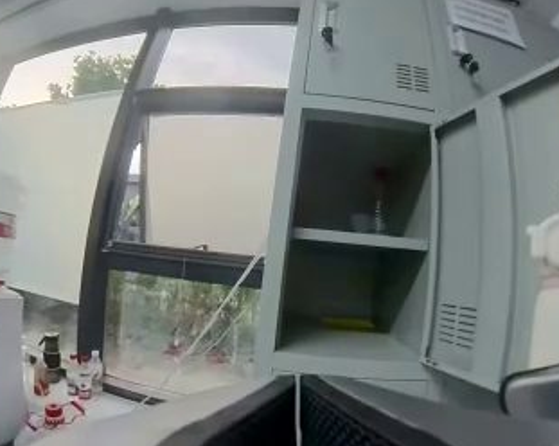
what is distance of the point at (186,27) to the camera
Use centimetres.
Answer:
About 147.9 centimetres from the camera.
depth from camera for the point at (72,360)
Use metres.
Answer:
The point at (72,360) sits about 0.952 metres away.
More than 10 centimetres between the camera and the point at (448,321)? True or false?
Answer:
True
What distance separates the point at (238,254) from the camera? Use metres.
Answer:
1.165 metres from the camera.
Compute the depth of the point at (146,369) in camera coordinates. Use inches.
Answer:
Maybe 46.4 inches.
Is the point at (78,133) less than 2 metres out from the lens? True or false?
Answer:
True
